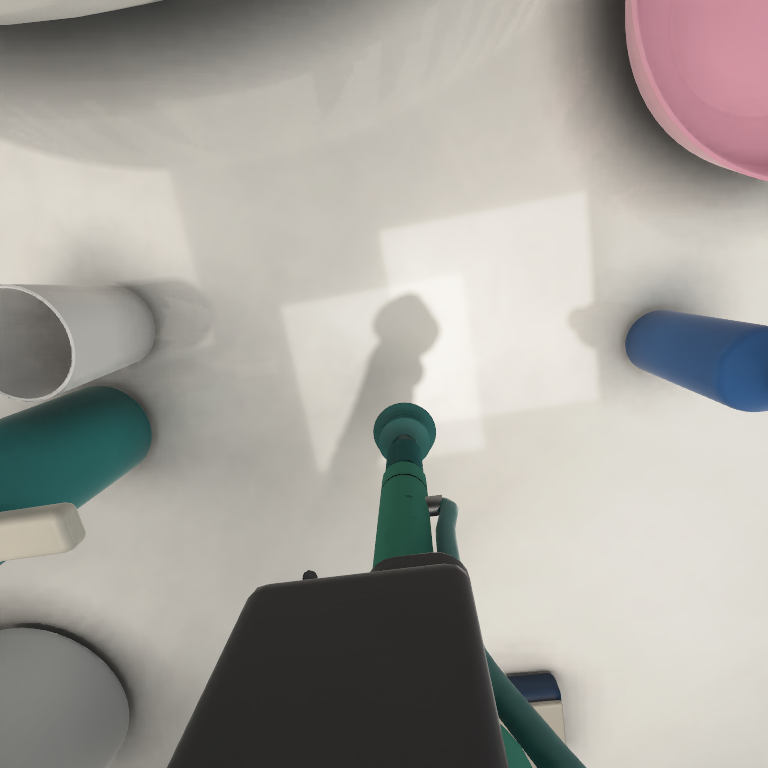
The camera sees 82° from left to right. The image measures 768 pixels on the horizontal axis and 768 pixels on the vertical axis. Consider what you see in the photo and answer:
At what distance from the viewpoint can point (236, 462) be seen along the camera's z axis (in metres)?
0.320

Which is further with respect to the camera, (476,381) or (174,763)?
(476,381)

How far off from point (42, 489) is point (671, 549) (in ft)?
1.313

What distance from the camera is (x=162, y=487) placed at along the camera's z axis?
1.076ft

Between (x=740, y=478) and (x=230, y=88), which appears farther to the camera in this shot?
(x=740, y=478)

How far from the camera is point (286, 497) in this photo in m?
0.325

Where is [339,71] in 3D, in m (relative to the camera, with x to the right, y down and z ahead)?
(-0.026, -0.181, 0.253)

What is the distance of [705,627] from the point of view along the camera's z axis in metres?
0.335

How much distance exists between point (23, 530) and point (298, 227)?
0.207 metres

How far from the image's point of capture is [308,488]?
0.322 meters

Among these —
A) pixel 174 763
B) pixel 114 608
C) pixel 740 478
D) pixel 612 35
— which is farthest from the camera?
pixel 114 608

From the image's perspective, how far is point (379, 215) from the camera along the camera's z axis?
10.70 inches

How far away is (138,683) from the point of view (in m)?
0.378

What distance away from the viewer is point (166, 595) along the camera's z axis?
35.3 cm

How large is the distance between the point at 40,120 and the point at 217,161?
0.363ft

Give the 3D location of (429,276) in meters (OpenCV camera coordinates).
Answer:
(0.029, -0.069, 0.280)

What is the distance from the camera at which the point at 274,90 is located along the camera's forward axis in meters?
0.257

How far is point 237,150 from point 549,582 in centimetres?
36.9

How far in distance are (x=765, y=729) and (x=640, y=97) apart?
0.487 metres

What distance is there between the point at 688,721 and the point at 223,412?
17.63 inches

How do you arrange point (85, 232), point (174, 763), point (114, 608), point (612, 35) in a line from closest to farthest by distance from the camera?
point (174, 763)
point (612, 35)
point (85, 232)
point (114, 608)

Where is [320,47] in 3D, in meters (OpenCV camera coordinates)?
(-0.036, -0.193, 0.250)
